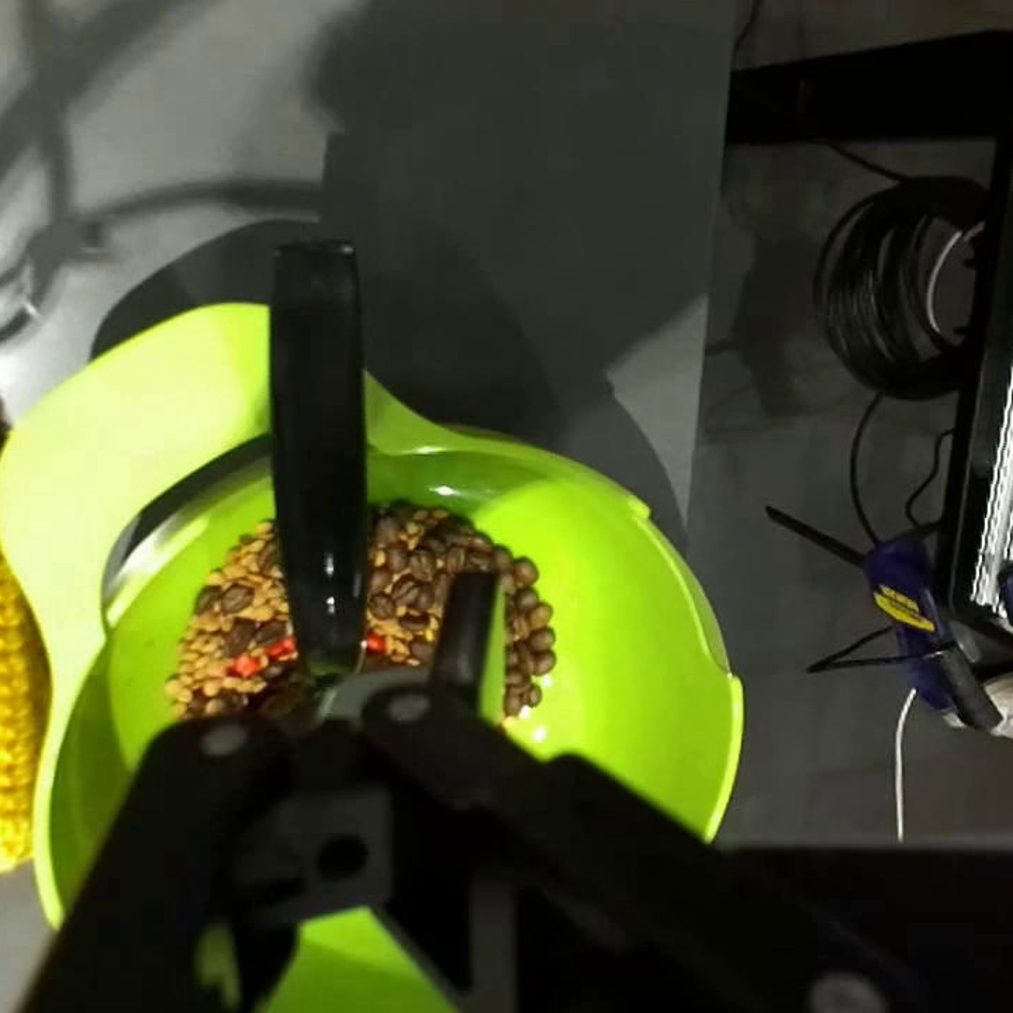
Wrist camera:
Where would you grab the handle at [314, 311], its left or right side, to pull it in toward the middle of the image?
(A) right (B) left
A
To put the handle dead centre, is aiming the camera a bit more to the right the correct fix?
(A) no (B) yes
A
